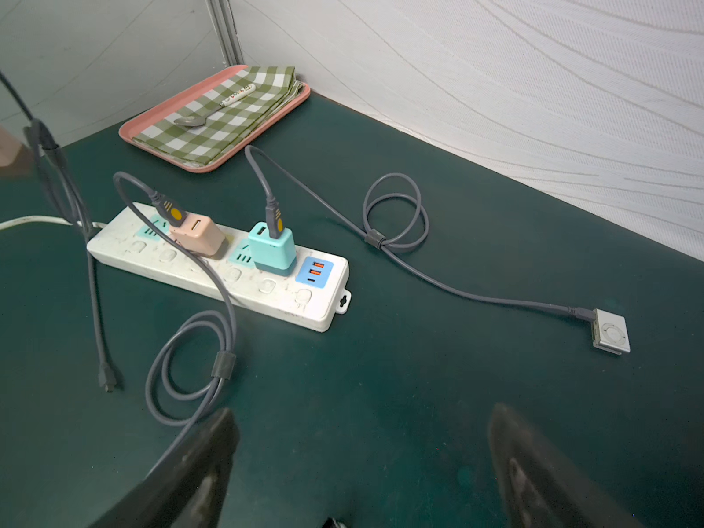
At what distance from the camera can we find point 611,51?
0.344 m

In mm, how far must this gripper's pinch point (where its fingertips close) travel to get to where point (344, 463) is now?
194

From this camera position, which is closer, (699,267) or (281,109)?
(699,267)

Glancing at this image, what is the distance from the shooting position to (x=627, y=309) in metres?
0.341

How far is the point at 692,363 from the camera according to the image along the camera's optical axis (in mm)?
303

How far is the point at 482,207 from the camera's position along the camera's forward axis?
444 mm

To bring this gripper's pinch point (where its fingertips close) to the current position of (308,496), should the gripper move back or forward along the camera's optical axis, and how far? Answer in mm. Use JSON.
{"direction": "forward", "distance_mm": 146}

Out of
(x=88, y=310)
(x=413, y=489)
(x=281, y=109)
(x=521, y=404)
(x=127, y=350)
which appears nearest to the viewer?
(x=413, y=489)

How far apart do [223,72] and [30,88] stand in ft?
1.037

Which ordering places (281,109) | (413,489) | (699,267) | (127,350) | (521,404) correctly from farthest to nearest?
(281,109) → (699,267) → (127,350) → (521,404) → (413,489)

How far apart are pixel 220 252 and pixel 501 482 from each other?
1.109 ft

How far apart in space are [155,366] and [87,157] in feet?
1.386

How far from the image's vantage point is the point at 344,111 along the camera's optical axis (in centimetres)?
61.7

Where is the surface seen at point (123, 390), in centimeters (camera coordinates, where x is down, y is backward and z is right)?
(11.2, -29.2, -21.8)

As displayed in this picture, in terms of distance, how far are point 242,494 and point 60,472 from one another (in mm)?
153

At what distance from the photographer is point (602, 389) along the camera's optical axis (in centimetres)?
28.9

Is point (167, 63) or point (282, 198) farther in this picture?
point (167, 63)

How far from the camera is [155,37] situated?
587 millimetres

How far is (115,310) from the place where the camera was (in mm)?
342

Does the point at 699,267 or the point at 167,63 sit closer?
the point at 699,267

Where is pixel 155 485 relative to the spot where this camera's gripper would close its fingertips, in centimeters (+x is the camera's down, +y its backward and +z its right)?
(-0.4, 3.0, -4.6)

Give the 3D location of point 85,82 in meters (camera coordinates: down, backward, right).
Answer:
(-0.299, -0.529, -0.469)

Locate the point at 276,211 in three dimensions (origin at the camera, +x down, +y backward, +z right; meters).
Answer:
(-0.048, -0.290, -0.073)

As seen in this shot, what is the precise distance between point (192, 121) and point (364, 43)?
0.349 metres

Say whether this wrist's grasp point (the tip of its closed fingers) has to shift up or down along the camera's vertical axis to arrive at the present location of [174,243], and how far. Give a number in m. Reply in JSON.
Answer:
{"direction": "up", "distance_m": 0.071}

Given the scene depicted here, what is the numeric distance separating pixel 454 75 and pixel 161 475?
0.574 meters

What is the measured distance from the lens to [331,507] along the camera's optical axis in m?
0.238
